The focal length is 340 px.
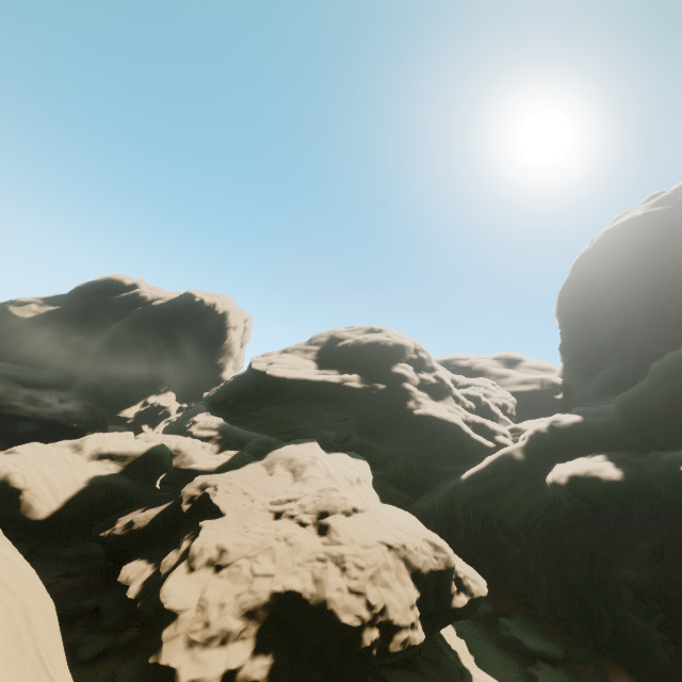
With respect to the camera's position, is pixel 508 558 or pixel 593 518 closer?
pixel 593 518

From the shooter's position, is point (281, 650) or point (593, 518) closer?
point (281, 650)

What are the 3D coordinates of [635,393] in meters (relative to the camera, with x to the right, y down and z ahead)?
(26.38, 4.72, 30.53)

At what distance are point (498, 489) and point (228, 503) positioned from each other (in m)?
25.8

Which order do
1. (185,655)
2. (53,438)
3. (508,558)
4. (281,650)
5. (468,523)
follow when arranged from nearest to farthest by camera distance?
(185,655) < (281,650) < (508,558) < (468,523) < (53,438)

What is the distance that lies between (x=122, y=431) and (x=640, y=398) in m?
73.8

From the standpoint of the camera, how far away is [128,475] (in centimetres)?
3228

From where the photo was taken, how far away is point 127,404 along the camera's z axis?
172 feet

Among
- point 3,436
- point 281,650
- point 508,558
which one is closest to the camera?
point 281,650

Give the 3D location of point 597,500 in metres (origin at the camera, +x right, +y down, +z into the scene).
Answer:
(18.39, 11.43, 24.47)

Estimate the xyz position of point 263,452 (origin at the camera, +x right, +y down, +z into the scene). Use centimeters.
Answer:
(-966, 1392, 4262)

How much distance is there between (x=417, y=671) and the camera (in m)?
16.0

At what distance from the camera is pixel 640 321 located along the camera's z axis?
4741 cm

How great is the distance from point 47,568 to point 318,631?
20835mm

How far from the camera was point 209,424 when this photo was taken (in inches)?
2301

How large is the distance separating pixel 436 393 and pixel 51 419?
5059 cm

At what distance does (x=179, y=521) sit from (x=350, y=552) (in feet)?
32.8

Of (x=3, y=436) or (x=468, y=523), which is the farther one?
(x=3, y=436)

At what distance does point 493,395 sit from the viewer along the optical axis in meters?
56.0

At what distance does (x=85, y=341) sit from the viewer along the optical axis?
190 feet

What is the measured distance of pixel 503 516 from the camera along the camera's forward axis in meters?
29.4

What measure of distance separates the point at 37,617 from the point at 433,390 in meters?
42.7

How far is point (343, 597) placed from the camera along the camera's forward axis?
13.9m
